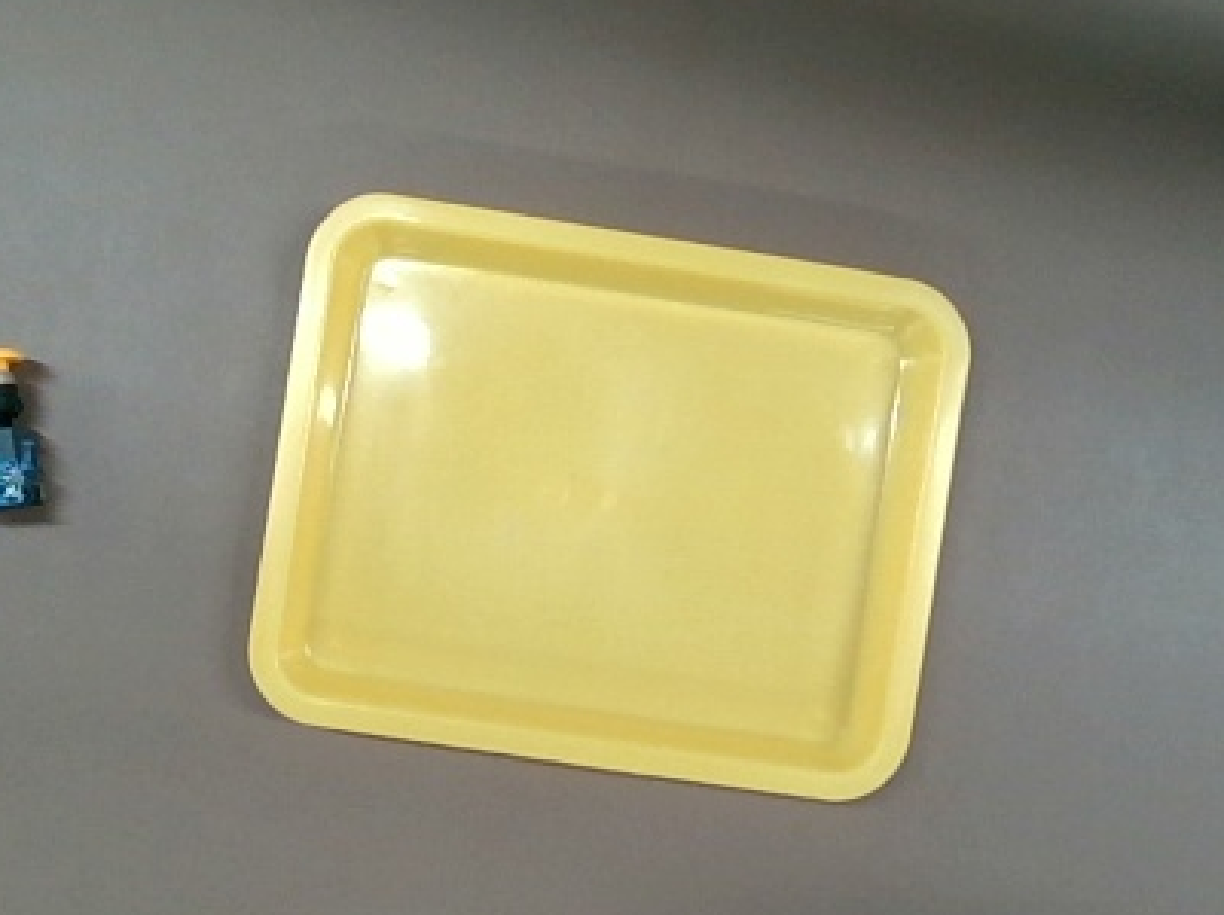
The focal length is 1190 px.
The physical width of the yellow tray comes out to 13 inches.
